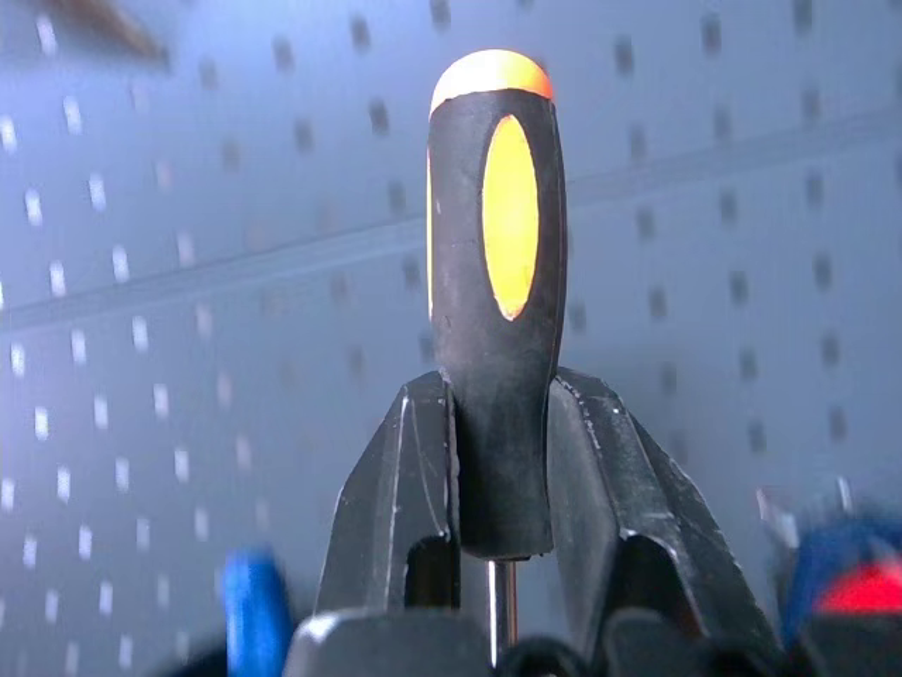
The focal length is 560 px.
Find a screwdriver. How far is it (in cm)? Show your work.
Location: (496, 203)
Endpoints: (436, 353), (557, 353)
Apparent size = 557 − 436 = 121 px
Real size ≈ 2.0 cm
Distance from the camera = focal length × real size / apparent size = 560 × 2.0 / 121 = 9.3 cm
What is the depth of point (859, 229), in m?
0.187
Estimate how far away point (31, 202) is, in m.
0.204
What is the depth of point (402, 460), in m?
0.072
